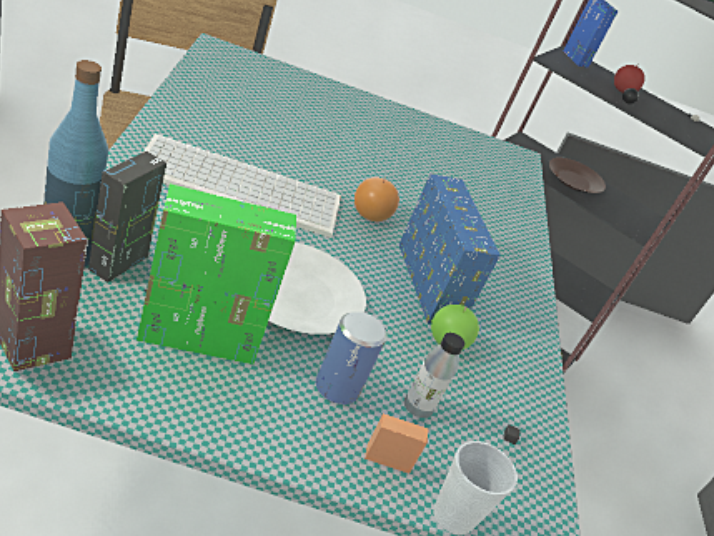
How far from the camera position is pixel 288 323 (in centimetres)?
121.4

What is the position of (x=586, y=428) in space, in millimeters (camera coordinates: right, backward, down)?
(736, -2672, 517)

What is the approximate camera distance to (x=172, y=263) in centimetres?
103.1

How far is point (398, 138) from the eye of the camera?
1825mm

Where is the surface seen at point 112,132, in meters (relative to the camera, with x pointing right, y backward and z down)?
(-0.677, -2.281, -0.374)

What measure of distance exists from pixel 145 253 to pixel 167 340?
7.29 inches

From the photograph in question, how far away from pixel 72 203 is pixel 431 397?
556mm

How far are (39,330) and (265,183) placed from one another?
59.3cm

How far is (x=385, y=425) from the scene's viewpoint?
3.419ft

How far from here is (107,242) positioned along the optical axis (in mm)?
1142

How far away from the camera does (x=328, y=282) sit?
1336mm

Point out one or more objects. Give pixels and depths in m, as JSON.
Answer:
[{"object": "box", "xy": [39, 283], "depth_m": 0.933}, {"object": "keyboard", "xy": [247, 183], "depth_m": 1.465}, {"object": "can", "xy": [350, 357], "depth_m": 1.081}]

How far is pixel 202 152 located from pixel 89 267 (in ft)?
1.289

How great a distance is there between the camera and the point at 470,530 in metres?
1.027

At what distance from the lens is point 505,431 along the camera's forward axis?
1196 mm
